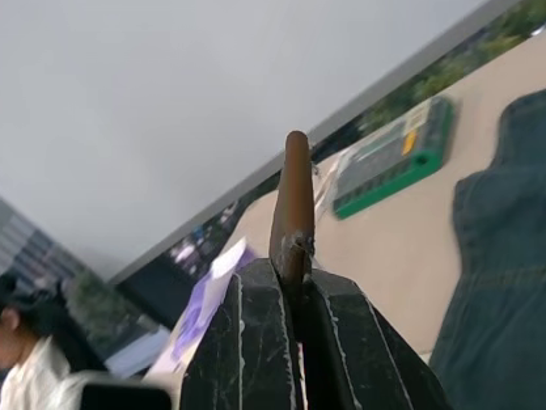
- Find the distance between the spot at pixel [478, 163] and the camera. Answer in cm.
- roughly 44.4 centimetres
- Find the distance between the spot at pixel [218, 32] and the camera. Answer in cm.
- roughly 83.0 centimetres
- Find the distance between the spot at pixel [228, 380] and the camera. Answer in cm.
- roughly 6.2 centimetres
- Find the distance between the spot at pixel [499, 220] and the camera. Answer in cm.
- roughly 35.6 centimetres
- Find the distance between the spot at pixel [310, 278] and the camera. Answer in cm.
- roughly 8.7 centimetres
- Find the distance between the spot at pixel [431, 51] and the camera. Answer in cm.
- roughly 70.1 centimetres
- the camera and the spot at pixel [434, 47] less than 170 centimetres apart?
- yes
